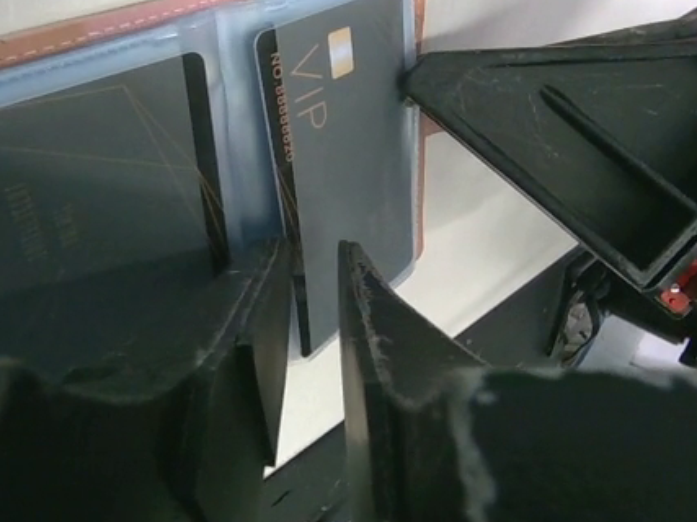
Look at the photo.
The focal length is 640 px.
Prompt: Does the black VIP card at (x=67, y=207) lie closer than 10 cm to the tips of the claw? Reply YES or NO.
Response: YES

